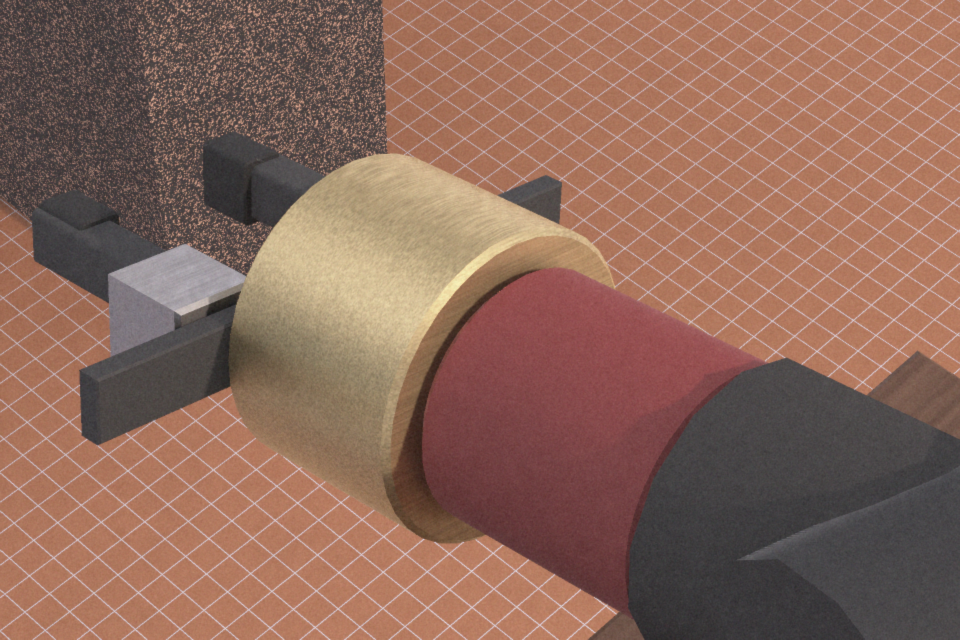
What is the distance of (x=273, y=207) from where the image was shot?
0.594 meters

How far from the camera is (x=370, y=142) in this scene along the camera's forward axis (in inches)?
76.22

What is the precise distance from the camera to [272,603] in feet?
5.685

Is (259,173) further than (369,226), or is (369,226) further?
(259,173)

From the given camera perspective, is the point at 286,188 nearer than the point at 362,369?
No

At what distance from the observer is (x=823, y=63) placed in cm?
208.5

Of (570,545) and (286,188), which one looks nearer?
(570,545)

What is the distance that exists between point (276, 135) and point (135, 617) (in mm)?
357

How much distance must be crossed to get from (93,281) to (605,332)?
0.424 ft

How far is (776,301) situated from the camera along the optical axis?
191.4 cm

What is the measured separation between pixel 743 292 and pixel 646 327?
1.436m

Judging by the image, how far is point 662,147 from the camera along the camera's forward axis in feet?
6.631

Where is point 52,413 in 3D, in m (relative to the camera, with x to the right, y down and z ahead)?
(-0.302, 0.066, 1.841)

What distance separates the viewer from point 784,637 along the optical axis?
435 millimetres

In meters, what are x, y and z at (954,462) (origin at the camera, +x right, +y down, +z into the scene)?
(0.082, 0.025, 0.450)

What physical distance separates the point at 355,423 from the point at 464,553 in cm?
126.1

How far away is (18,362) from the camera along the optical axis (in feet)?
6.144

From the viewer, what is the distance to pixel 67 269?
0.569 meters

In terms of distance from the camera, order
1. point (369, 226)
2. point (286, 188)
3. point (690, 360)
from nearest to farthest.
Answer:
point (690, 360) → point (369, 226) → point (286, 188)

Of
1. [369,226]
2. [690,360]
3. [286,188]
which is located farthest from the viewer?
[286,188]

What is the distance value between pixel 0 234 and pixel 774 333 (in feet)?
1.909

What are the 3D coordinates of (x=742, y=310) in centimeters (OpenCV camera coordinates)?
(19.2, -0.7, 190.8)
